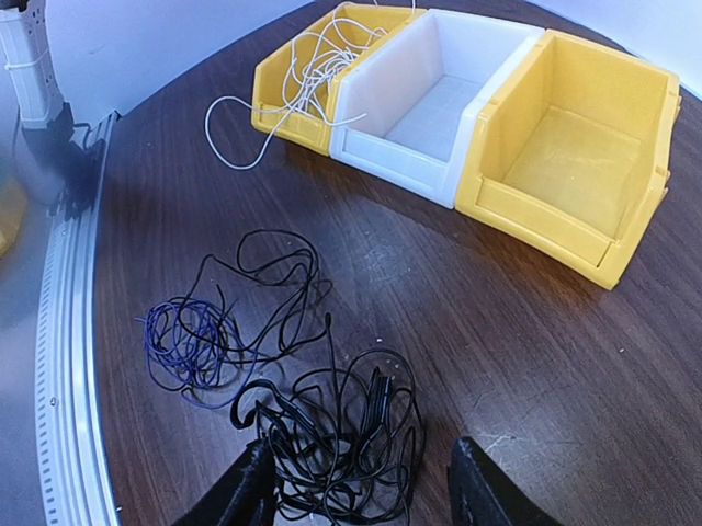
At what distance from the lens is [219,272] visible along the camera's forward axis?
1.034 feet

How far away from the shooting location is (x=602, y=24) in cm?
35.4

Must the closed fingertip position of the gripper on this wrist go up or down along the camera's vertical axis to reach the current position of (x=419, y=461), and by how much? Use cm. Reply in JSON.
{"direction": "down", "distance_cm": 6.5}

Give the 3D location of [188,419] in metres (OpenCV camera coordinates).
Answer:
(-0.131, 0.124, 0.252)

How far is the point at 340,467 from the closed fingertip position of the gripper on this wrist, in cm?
13.1

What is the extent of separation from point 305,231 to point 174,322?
14.2 centimetres

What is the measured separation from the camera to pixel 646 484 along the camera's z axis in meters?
0.145

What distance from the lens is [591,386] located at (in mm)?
188

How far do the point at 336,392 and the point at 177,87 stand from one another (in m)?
0.617

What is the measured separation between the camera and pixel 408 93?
0.331 m

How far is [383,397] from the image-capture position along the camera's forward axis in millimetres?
184

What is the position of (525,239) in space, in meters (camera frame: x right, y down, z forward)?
(0.108, -0.013, 0.220)

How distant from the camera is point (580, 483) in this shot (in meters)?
0.162

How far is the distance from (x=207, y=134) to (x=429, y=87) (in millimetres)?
285

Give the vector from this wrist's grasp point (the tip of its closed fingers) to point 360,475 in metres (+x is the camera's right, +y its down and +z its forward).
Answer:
(0.001, 0.070, 0.100)

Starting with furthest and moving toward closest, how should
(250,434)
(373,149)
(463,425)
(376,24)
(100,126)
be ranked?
(100,126) → (376,24) → (373,149) → (250,434) → (463,425)

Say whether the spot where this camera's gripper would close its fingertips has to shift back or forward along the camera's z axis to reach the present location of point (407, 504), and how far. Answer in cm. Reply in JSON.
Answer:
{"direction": "forward", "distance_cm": 9.4}

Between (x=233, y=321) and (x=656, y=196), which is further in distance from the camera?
(x=233, y=321)

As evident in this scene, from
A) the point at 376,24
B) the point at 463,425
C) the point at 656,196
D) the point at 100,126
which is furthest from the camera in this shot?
the point at 100,126

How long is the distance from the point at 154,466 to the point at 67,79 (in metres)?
0.745

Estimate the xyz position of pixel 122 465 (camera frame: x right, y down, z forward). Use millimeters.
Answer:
(-203, 177, 244)

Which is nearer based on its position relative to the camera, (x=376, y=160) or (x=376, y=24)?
(x=376, y=160)

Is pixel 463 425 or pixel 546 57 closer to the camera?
pixel 463 425

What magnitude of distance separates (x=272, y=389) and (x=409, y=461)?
97 millimetres

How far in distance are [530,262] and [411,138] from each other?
15.9 cm

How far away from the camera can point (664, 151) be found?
16.3cm

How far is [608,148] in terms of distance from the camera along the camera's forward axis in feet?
0.860
